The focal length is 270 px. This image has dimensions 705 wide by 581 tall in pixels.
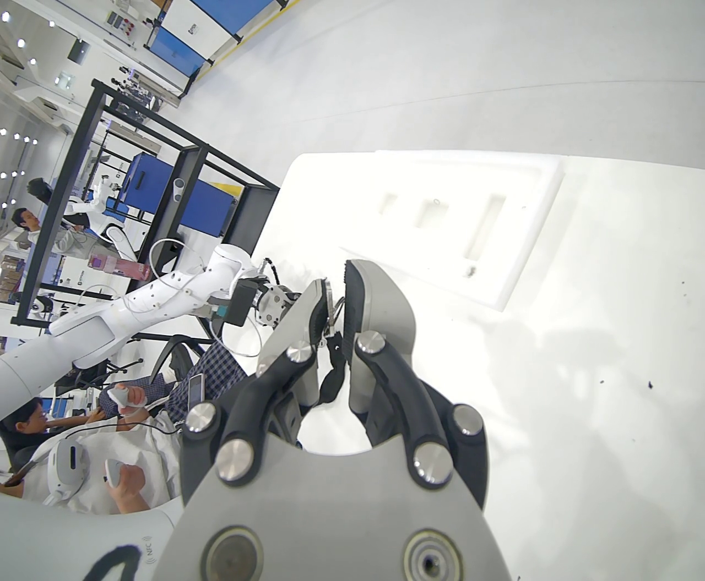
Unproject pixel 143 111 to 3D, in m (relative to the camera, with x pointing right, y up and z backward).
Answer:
(-0.640, 0.536, -0.785)

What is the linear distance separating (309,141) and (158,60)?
4.810m

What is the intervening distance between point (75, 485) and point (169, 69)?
20.509 feet

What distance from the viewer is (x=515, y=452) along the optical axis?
300mm

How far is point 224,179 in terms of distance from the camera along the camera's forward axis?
257.0 centimetres

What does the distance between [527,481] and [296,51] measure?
3.252m

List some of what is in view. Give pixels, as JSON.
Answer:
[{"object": "key", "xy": [332, 322]}]

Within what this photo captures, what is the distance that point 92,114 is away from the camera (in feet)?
2.607

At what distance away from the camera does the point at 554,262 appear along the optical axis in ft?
1.053

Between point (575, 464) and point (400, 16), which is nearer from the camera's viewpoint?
point (575, 464)

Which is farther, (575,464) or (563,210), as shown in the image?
(563,210)

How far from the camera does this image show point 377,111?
4.826 ft

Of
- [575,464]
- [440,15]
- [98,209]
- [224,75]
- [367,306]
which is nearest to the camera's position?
[367,306]

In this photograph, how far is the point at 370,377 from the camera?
0.279 feet

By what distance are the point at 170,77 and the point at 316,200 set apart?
19.664 ft

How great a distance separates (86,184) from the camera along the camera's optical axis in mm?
3395

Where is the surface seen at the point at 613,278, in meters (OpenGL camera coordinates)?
(0.307, 0.003, -0.281)

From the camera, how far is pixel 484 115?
1.058m
